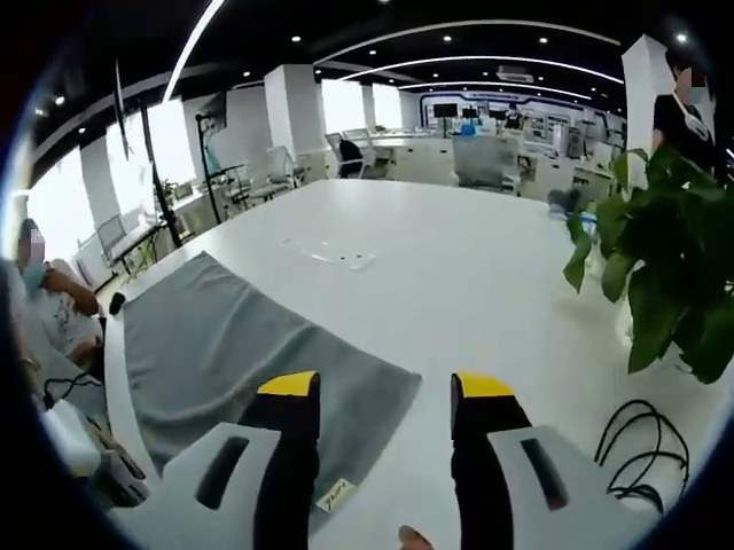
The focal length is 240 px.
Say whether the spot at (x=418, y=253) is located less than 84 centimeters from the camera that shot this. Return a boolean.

True

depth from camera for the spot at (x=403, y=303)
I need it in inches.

Around 14.1 inches

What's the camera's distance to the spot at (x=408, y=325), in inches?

Around 12.5 inches

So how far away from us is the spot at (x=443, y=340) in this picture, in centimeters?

Around 29.0 centimeters

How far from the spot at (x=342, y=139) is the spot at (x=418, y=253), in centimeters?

Around 250.6 centimeters

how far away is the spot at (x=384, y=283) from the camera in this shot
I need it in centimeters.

Around 40.3 centimeters

